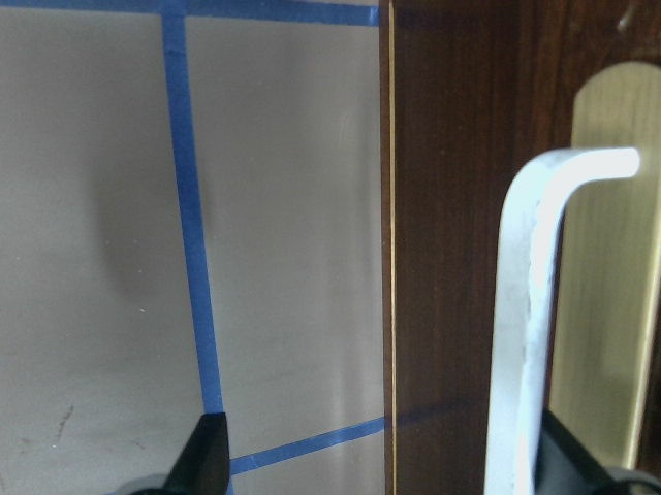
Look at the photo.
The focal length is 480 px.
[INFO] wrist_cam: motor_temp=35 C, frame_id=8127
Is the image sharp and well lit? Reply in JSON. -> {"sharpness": "slightly soft", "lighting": "adequate"}
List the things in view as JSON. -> ["silver handle", "brass-coloured plate", "dark brown wooden panel", "blue tape lines", "grey surface", "black gripper fingers"]
What's the z-distance of the silver bar handle at (527, 308) from the camera? Use centimeters. -> I'd estimate 12 cm.
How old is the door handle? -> The photo can't show how old the handle is.
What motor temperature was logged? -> 35 C
